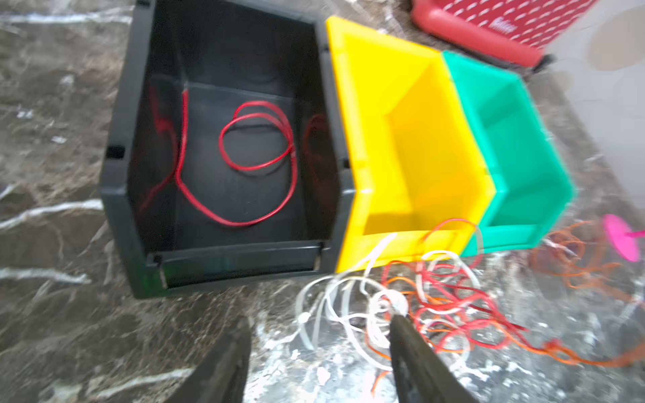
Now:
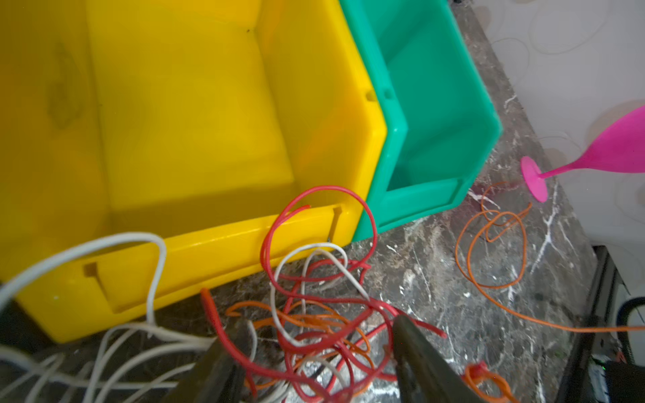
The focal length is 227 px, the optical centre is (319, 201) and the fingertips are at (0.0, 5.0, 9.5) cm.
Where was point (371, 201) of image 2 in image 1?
[478, 231]
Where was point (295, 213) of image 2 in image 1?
[433, 232]
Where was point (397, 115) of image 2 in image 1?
[502, 182]
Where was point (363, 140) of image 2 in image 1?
[480, 195]
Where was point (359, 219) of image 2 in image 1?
[467, 242]
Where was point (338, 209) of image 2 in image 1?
[456, 233]
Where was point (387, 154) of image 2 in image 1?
[493, 205]
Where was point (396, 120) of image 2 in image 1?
[501, 185]
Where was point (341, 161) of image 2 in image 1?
[458, 205]
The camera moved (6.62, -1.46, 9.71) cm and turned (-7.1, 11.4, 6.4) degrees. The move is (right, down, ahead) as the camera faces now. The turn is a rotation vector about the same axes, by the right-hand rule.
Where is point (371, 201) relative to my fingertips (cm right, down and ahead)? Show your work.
In image 1: (478, 231)
Lens distortion: small
Without the rotation = (478, 231) rotated by (7.1, -11.4, -6.4) degrees = (418, 187)
Disparity in x = 418 - 371 = 47 px
Pixels from centre = 418 - 319 = 99 px
Depth = (focal length × move right - pixels from centre × move ahead) / disparity = (227 × 6.62 - 99 × 9.71) / 47 = (1502.74 - 961.29) / 47 = 541.45 / 47 = 11.5 cm
Right of the camera = (x - centre x) × depth / focal length = (371 - 319) × 11.5 / 227 = 2.6 cm
Down from the camera = (y - centre y) × depth / focal length = (201 - 201) × 11.5 / 227 = 0.0 cm
From the fingertips = (right, down, depth) - fingertips = (2.6, 0.0, 11.5) - (0.0, 5.0, 9.5) = (2.6, -5.0, 2.0) cm
Between the fingers? no
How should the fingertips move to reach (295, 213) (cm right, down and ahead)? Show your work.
In image 1: (433, 232)
Lens distortion: small
Without the rotation = (433, 232) rotated by (7.1, -11.4, -6.4) degrees = (381, 193)
Disparity in x = 381 - 295 = 86 px
Pixels from centre = 381 - 319 = 62 px
Depth = (focal length × move right - pixels from centre × move ahead) / disparity = (227 × 6.62 - 62 × 9.71) / 86 = (1502.74 - 602.02) / 86 = 900.72 / 86 = 10.5 cm
Right of the camera = (x - centre x) × depth / focal length = (295 - 319) × 10.5 / 227 = -1.1 cm
Down from the camera = (y - centre y) × depth / focal length = (213 - 201) × 10.5 / 227 = 0.6 cm
From the fingertips = (right, down, depth) - fingertips = (-1.1, 0.6, 10.5) - (0.0, 5.0, 9.5) = (-1.1, -4.4, 1.0) cm
Between the fingers? no
